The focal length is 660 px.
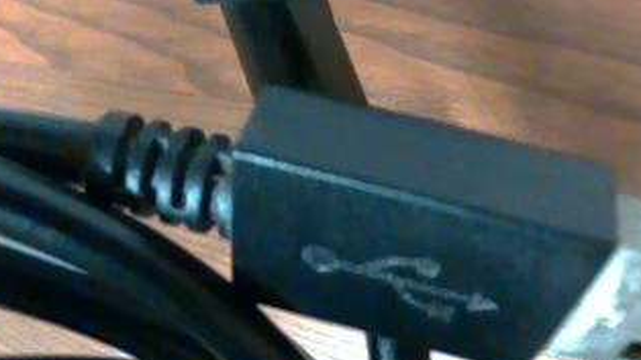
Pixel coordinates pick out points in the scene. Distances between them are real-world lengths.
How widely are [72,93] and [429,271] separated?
25.5 centimetres

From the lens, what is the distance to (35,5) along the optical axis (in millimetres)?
310

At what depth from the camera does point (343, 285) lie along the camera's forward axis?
0.244 ft

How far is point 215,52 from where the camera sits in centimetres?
25.5

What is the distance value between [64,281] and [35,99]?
0.839 ft

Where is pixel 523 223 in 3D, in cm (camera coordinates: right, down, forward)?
(2.0, 0.4, 6.6)

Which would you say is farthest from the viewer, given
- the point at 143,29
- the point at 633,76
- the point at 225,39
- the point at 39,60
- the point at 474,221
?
the point at 39,60

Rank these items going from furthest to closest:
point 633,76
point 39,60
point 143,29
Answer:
point 39,60
point 143,29
point 633,76

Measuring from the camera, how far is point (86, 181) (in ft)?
0.25

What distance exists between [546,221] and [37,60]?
0.945ft

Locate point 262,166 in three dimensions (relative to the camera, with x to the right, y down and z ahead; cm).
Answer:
(-0.6, -0.1, 6.7)

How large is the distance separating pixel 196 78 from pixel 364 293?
0.647ft

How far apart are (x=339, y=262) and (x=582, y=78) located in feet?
0.47

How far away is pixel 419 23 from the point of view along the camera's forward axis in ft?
0.71

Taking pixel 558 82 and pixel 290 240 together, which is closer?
pixel 290 240

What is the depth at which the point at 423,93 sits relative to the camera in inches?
8.35

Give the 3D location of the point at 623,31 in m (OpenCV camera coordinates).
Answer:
(0.084, -0.041, 0.186)

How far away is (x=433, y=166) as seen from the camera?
0.07 meters

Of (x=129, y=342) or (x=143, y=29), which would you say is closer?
(x=129, y=342)

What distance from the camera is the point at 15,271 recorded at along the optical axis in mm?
71

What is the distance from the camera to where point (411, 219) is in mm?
67

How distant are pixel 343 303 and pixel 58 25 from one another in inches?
10.52

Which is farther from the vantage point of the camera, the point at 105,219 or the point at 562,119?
the point at 562,119
